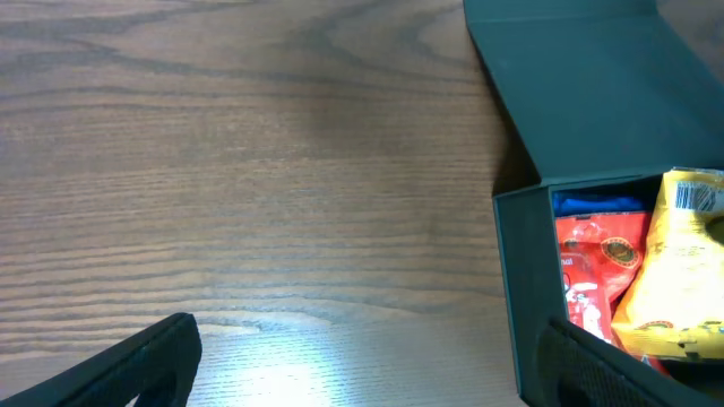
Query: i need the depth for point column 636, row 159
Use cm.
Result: Depth: 26.6 cm.
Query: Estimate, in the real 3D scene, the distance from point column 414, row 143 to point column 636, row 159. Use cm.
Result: Somewhere around 16.9 cm.
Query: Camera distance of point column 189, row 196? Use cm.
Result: That's 30.8 cm.
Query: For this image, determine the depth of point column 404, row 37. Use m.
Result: 0.341 m from the camera.
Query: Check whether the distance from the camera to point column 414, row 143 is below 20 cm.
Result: no
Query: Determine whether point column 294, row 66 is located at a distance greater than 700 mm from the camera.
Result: no
